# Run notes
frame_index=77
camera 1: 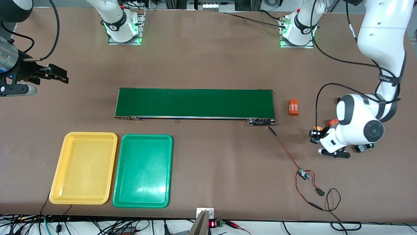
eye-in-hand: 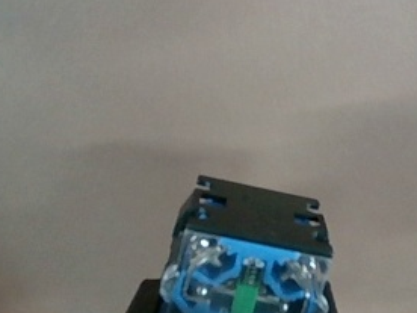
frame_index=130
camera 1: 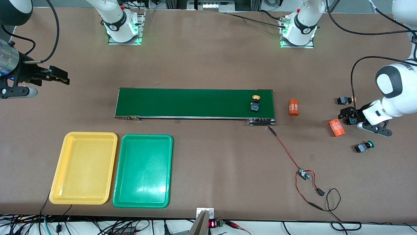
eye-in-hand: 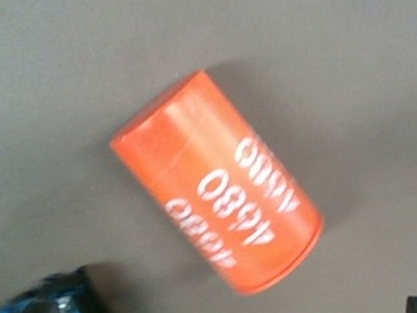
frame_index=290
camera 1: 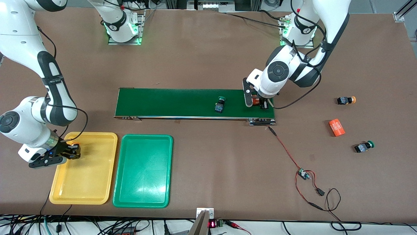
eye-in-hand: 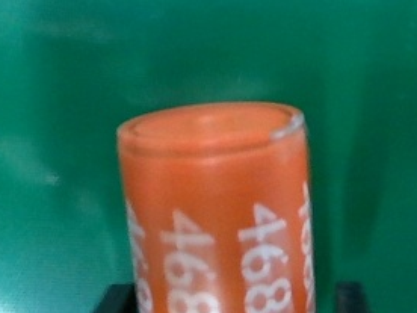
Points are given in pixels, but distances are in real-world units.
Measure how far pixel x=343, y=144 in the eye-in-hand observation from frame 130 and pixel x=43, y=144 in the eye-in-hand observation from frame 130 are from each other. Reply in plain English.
Best guess: 13.0 cm.
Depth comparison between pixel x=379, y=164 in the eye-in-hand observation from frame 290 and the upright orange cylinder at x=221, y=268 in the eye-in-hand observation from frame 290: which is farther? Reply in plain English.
I'd go with pixel x=379, y=164 in the eye-in-hand observation from frame 290.
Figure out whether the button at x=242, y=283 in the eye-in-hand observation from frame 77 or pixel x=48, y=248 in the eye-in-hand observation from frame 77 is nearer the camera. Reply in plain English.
It's the button at x=242, y=283 in the eye-in-hand observation from frame 77.
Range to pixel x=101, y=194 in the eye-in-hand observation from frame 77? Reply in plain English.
About 21.6 cm.
